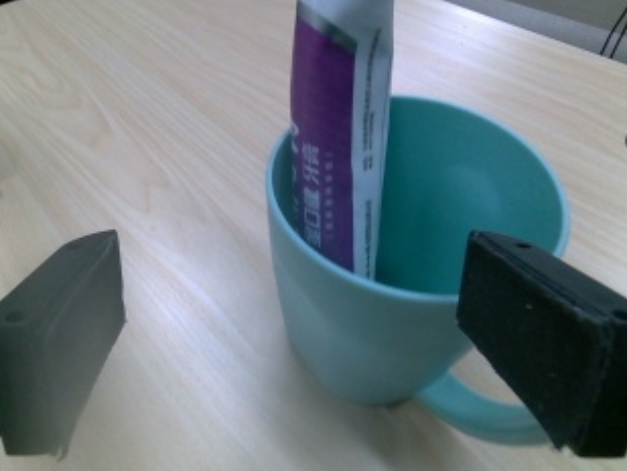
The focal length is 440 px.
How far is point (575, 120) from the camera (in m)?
0.302
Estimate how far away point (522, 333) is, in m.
0.076
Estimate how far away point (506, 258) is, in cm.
8.1
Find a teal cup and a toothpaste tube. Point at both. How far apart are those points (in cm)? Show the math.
Teal cup: at (378, 340), depth ≈ 13.5 cm
Toothpaste tube: at (341, 31), depth ≈ 12.0 cm
Difference in the image plane ≈ 8.9 cm
Depth difference = 13.5 - 12.0 = 1.5 cm
Total distance = √(difference in the image plane² + depth difference²) = √(8.9² + 1.5²) = 9.0 cm
